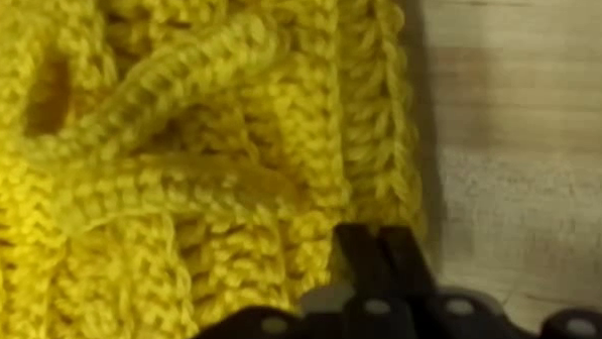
the spot at pixel column 402, row 11 camera distance:
19 cm
3D dist the spot at pixel column 478, row 321 to the spot at pixel column 110, row 207:
9 cm
the spot at pixel column 392, row 294 or the spot at pixel column 110, row 213 farther away:
the spot at pixel column 110, row 213
